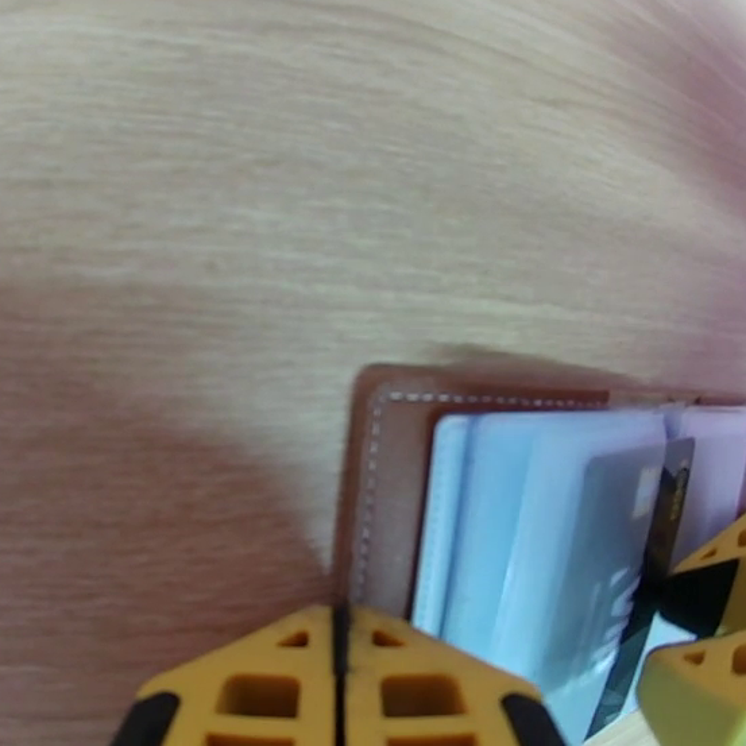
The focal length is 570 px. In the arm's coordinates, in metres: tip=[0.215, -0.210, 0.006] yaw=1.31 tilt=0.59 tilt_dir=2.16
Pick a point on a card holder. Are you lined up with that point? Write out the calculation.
Card holder: pixel (398, 399)
Where the gripper would land: (337, 616)
Offset right in the picture ≈ 0.011 m
Offset up in the picture ≈ 0.039 m
Picture right, in the arm's axes = (cos(yaw), sin(yaw)) = (cos(1.31), sin(1.31)) = (0.258, 0.966)
Picture up, in the arm's axes = (-sin(yaw), cos(yaw)) = (-0.966, 0.258)
Move = offset right × picture right + offset up × picture up = 0.011 × (0.258, 0.966) + 0.039 × (-0.966, 0.258) = (-0.035, 0.021) m
New position = tip + move = (0.215, -0.210) + (-0.035, 0.021) = (0.180, -0.189) m
Distance to move = √((-0.035)² + 0.021²) = 0.041 m
Lined up (within 0.02 m)? 0.041 ≥ 0.02, so no
